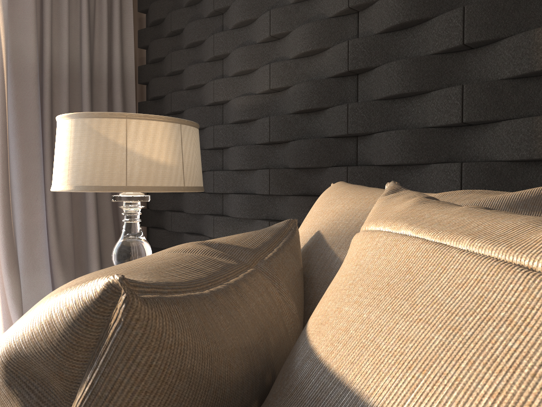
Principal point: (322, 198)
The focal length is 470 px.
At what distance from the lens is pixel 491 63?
1172 mm

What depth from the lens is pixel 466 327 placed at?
9.2 inches

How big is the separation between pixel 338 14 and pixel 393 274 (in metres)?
1.38

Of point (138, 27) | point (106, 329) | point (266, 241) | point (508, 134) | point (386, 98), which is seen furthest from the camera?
point (138, 27)

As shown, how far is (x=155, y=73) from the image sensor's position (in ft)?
8.27

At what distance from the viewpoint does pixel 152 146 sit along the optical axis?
136 cm

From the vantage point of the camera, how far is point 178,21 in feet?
7.49

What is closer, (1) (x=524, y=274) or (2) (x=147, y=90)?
(1) (x=524, y=274)

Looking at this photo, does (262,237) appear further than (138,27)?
No

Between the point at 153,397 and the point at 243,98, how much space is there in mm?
1735

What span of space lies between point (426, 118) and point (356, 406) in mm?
1151

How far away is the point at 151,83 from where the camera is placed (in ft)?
8.16

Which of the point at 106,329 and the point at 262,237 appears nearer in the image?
the point at 106,329

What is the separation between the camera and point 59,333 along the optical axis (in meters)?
0.23

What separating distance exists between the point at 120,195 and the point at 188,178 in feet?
0.75

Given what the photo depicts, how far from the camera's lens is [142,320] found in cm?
21

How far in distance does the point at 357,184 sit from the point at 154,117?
0.64 metres

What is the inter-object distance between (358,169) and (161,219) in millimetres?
1454

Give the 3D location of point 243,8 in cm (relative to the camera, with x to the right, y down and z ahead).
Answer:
(-32, -77, 187)

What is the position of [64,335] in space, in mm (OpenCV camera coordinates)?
(-127, 67, 229)

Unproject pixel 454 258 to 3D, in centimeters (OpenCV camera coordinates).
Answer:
(8, 4, 29)

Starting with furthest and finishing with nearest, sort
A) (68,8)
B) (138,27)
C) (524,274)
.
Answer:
(138,27), (68,8), (524,274)

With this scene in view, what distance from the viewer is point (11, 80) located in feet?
7.29
